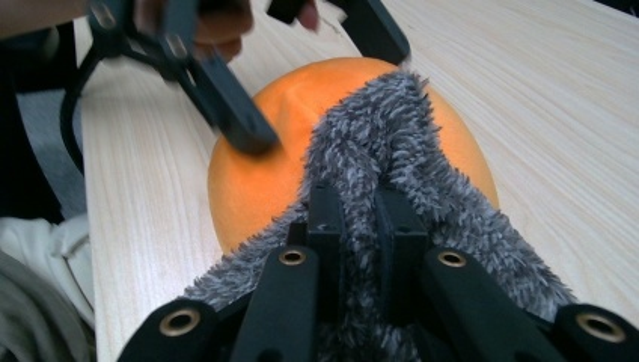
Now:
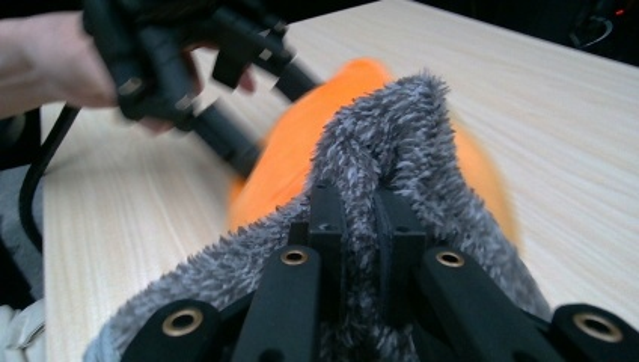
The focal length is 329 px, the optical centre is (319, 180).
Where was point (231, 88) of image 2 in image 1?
[285, 23]
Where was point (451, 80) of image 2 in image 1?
[504, 43]
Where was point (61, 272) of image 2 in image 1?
[102, 193]
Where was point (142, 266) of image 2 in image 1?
[180, 196]
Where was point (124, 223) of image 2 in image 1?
[162, 154]
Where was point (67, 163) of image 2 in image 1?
[102, 87]
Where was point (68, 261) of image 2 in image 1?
[109, 184]
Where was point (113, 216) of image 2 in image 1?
[151, 145]
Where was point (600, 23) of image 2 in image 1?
out of view
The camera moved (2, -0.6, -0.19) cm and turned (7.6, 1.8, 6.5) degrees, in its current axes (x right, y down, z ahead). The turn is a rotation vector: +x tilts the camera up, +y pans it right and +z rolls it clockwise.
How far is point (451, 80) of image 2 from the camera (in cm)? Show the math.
In image 1: (504, 43)
Lens distortion: small
Without the rotation = (504, 43) rotated by (-7.6, -1.8, -6.5) degrees = (469, 76)
Disparity in x = 469 - 451 = 18 px
Pixels from centre = 469 - 319 = 150 px
Depth = (focal length * move right - pixels from centre * move ahead) / disparity = (329 * 2 - 150 * (-0.19)) / 18 = (658 - (-28.5)) / 18 = 686.5 / 18 = 38.1 cm
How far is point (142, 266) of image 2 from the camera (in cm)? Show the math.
In image 1: (180, 196)
Lens distortion: small
Without the rotation = (180, 196) rotated by (-7.6, -1.8, -6.5) degrees = (170, 258)
Disparity in x = 170 - 142 = 28 px
Pixels from centre = 170 - 319 = -149 px
Depth = (focal length * move right - pixels from centre * move ahead) / disparity = (329 * 2 - (-149) * (-0.19)) / 28 = (658 - 28.31) / 28 = 629.69 / 28 = 22.5 cm
